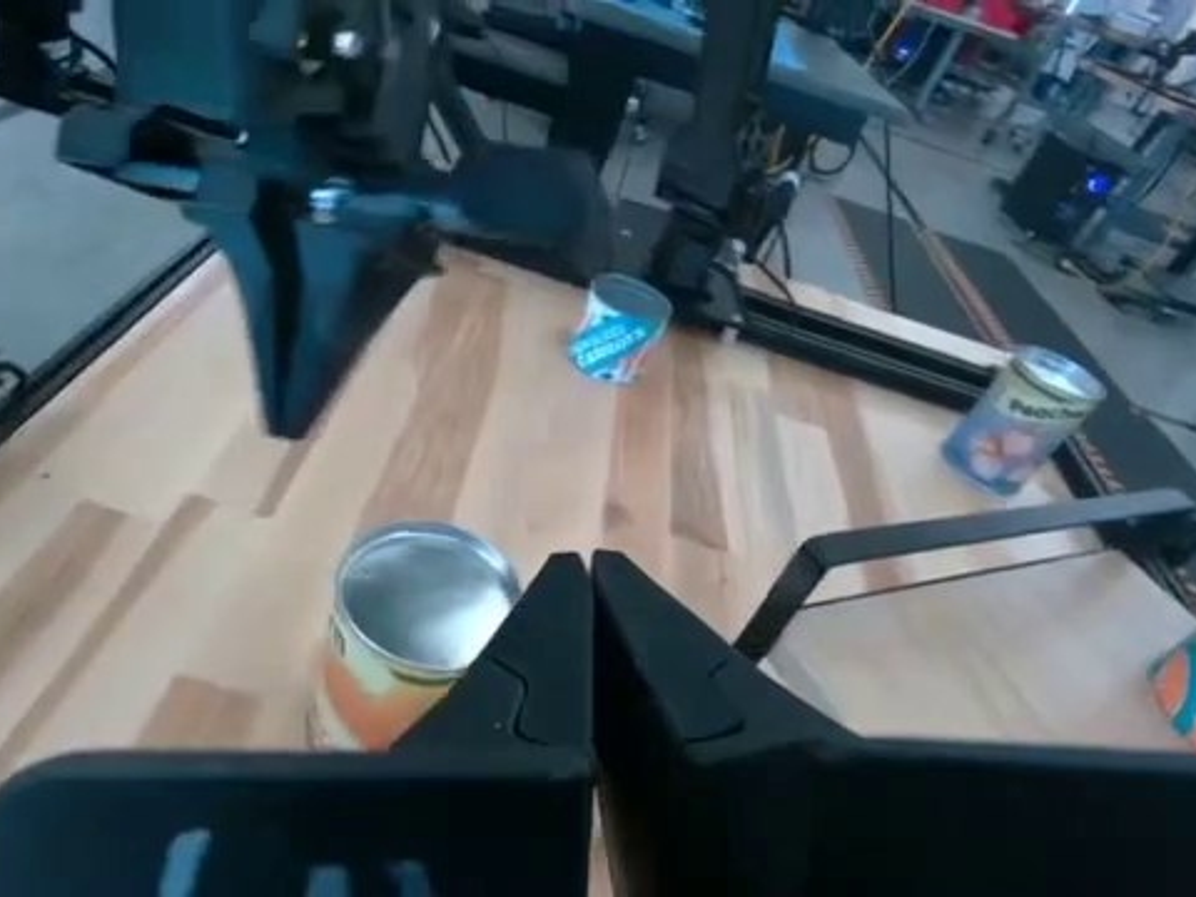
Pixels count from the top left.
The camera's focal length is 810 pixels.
Query: Is the width of the silver-topped can @ (1045, 394) above 3.5 cm?
(a) No
(b) Yes
Result: (b) Yes
Query: how long is the thing, the silver-topped can @ (1045, 394)
(a) 6.1 cm
(b) 11.7 cm
Result: (b) 11.7 cm
